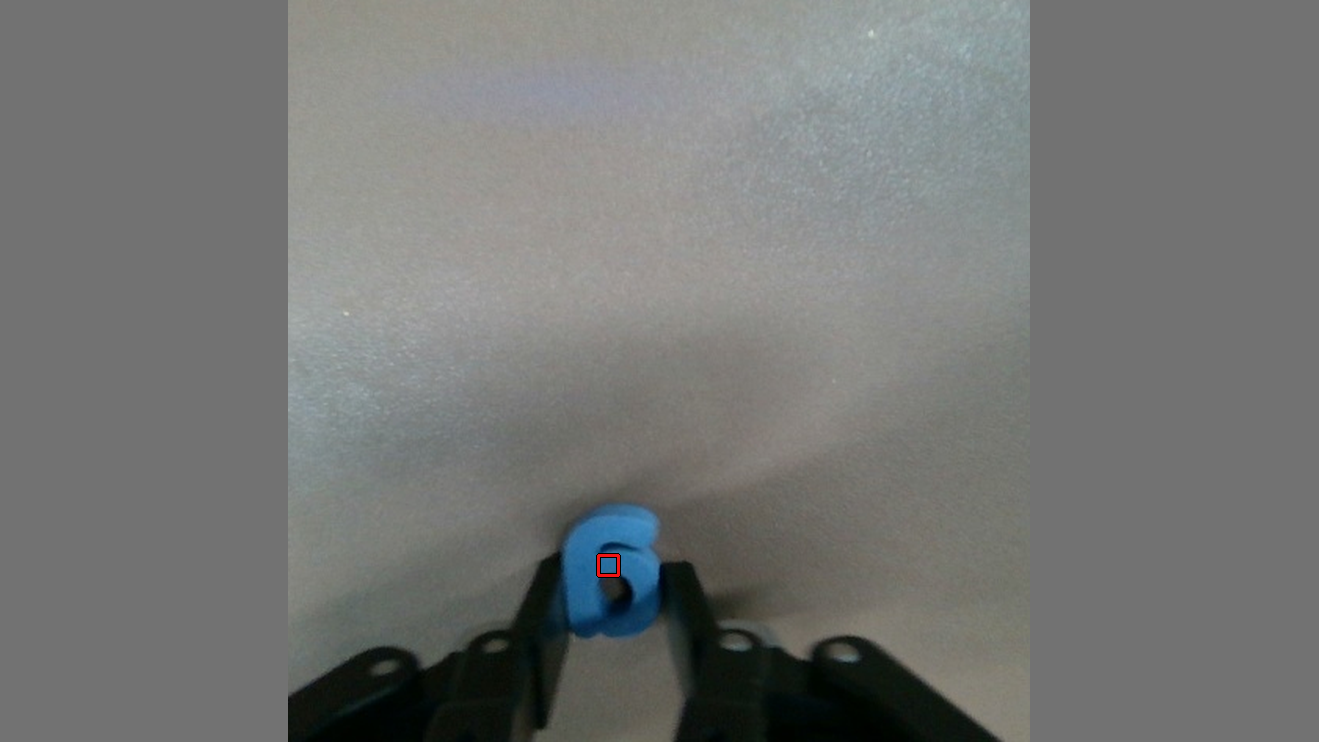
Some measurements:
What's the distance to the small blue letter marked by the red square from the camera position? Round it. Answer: Maybe 0.15 m.
